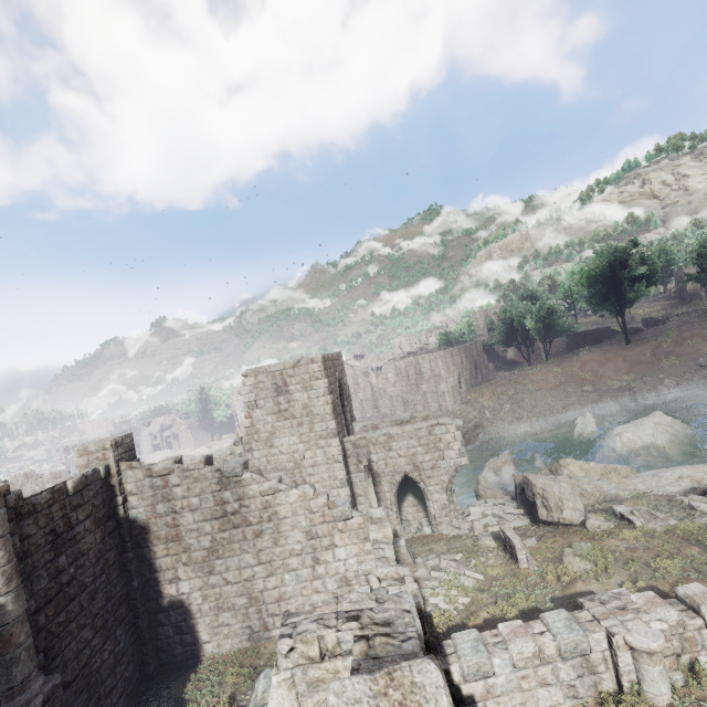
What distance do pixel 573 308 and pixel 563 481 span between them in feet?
245

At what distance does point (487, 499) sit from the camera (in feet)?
61.2

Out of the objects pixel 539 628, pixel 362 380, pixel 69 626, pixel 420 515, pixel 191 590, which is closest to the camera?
pixel 539 628

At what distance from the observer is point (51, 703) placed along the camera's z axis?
27.1 feet

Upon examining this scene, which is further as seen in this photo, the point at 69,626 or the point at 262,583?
the point at 262,583

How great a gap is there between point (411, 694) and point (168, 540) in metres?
13.5

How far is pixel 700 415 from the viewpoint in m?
29.4

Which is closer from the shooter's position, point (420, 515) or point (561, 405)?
point (420, 515)

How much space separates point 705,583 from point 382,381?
126 ft

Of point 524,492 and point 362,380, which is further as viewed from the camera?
point 362,380

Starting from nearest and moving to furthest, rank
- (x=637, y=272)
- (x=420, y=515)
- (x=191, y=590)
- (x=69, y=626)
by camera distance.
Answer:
(x=69, y=626), (x=191, y=590), (x=420, y=515), (x=637, y=272)

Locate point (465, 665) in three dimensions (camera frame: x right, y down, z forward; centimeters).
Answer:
(251, 698, 791)

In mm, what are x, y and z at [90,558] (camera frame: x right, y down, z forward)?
(-8280, 6440, 11109)

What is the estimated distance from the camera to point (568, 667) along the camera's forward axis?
804 cm

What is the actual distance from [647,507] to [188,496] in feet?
57.8

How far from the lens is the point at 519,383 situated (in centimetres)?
4412

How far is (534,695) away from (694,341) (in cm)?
4460

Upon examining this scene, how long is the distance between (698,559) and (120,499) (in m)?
19.1

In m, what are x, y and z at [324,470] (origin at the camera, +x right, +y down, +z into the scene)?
(-1.45, 5.77, 17.52)

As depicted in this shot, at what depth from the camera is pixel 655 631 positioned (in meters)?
7.76

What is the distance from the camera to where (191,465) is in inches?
503

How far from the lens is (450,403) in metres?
42.5

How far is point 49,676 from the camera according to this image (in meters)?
8.55
